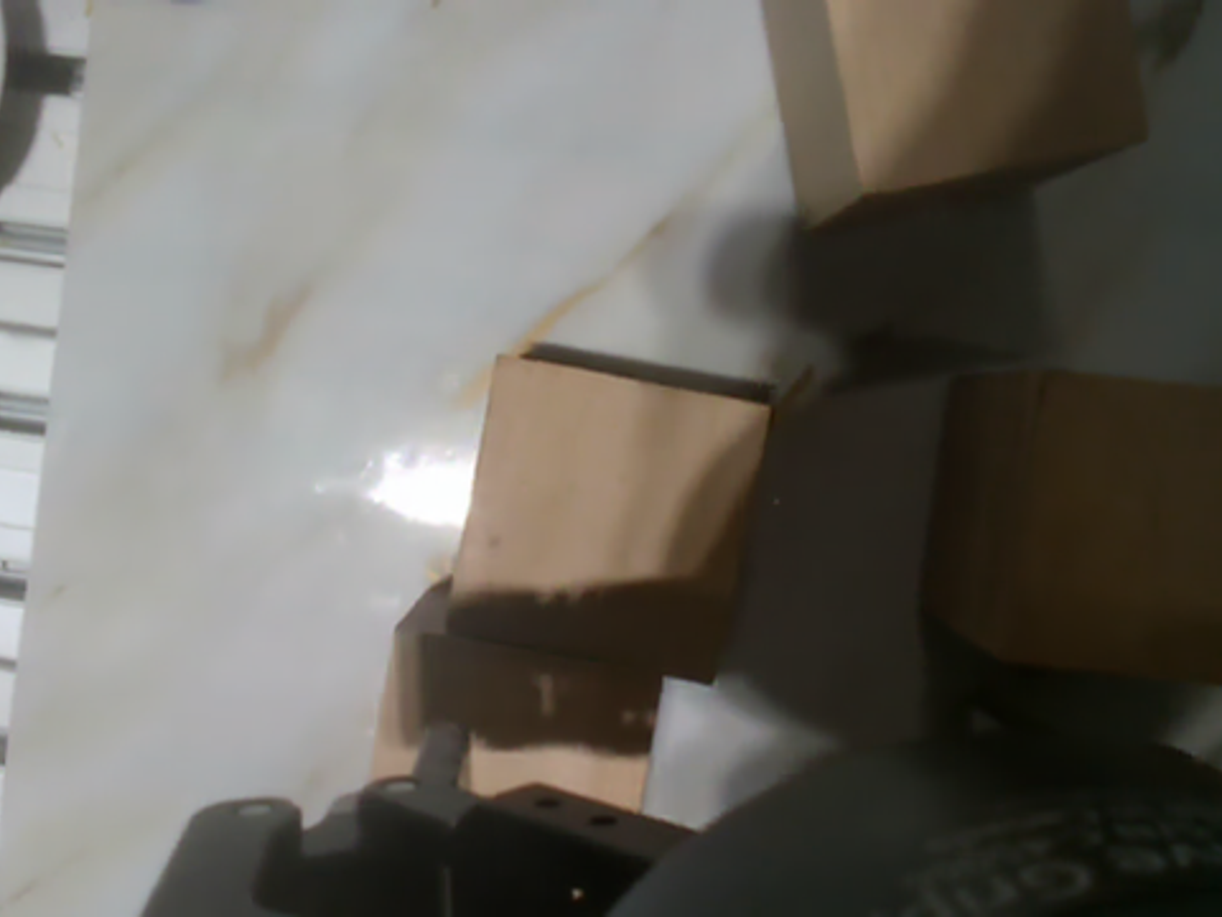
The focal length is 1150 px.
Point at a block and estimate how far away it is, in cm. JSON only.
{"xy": [1121, 505], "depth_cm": 23.4}
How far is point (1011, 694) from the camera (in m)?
0.295
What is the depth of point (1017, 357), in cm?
29.2
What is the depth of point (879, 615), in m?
0.297
